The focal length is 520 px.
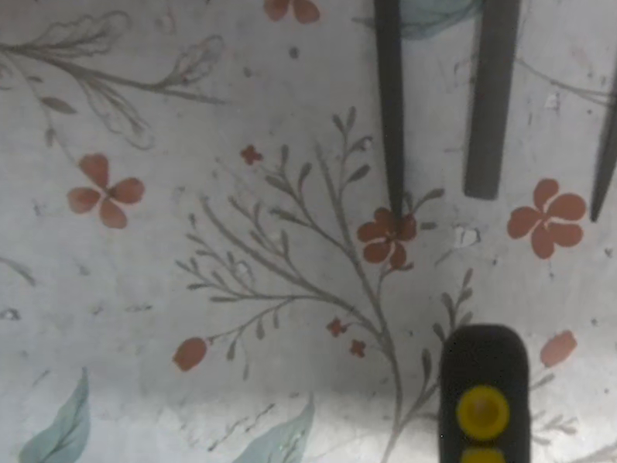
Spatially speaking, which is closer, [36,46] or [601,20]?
[601,20]

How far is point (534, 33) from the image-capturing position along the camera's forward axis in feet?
0.324

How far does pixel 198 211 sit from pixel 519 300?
7.0 centimetres

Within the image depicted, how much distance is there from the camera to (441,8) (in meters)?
0.102

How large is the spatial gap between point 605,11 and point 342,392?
0.096m

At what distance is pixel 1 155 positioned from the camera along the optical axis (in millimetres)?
127

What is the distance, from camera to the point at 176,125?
118 mm

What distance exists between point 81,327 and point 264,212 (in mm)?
45

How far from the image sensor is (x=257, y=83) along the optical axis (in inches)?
4.46

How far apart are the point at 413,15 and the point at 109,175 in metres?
0.068

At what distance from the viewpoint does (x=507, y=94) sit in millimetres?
101

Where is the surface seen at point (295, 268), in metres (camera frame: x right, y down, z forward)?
(-0.002, 0.007, 0.118)

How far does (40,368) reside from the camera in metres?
0.134

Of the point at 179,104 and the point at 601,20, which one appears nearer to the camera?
the point at 601,20

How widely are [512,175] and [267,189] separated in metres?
0.051

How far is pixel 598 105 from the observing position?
9.8cm

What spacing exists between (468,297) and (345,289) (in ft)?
0.088

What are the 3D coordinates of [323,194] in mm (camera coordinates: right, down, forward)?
(4, -7, 114)

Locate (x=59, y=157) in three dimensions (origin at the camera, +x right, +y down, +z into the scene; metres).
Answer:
(-0.046, -0.013, 0.124)

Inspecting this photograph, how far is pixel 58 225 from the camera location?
0.416 feet
